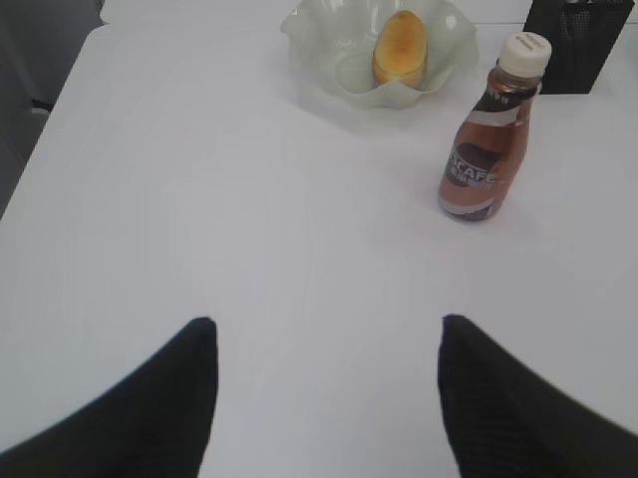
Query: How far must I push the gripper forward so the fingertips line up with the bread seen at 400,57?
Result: 42 centimetres
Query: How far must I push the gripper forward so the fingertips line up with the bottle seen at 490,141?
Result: 27 centimetres
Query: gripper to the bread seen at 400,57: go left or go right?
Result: right
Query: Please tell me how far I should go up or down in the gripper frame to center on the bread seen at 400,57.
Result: up: 5 centimetres
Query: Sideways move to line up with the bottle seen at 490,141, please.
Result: right: 12 centimetres
